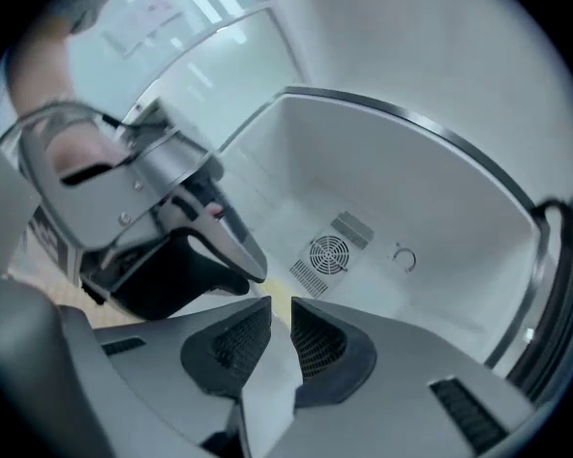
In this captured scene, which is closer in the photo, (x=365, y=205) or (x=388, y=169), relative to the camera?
(x=388, y=169)

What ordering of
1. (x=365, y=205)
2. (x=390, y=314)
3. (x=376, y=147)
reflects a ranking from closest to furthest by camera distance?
(x=376, y=147) < (x=390, y=314) < (x=365, y=205)

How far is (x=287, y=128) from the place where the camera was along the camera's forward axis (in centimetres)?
23.5

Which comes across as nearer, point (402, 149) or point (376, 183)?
point (402, 149)

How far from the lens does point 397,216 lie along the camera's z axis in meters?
0.23

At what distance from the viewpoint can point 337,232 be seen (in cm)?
30.7

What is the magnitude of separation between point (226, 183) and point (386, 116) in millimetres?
244

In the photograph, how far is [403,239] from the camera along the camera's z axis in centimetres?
24.7

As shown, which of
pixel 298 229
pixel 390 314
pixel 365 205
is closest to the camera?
pixel 390 314

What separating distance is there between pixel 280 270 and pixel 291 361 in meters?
0.22

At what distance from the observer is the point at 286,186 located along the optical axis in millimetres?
343

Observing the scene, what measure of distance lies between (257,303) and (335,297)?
0.23m

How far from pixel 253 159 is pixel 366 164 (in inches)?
7.29

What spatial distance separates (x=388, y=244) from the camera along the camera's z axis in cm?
25.8

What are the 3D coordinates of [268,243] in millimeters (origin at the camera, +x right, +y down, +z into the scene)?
(-45, 36, 368)

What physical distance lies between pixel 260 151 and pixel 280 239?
0.670 feet

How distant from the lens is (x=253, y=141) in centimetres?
21.7

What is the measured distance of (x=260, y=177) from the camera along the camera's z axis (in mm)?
276

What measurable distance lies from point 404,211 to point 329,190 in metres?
0.18

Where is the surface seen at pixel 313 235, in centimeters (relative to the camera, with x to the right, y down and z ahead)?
(6.0, 1.4, 32.8)

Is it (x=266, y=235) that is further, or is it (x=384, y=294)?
(x=266, y=235)

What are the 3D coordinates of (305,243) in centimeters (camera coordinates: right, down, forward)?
(4.3, 3.2, 33.1)

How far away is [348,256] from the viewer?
0.28 metres
